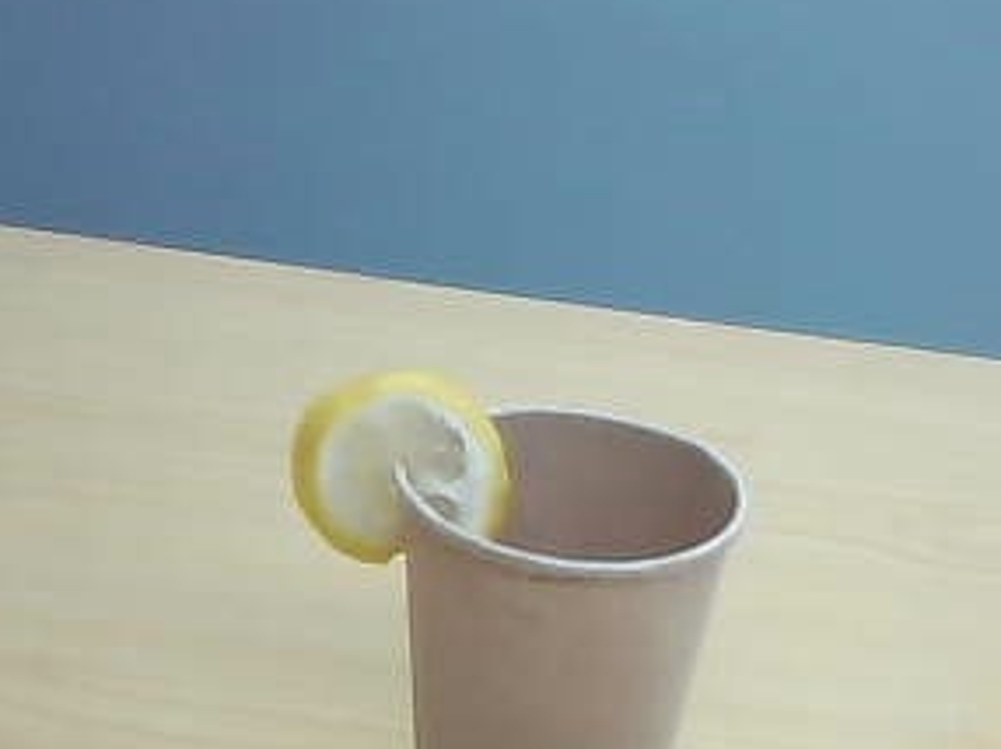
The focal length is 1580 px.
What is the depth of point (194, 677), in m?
0.42
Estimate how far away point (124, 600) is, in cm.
44.6
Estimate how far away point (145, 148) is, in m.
0.70
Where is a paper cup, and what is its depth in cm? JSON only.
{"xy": [554, 666], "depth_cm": 31.4}
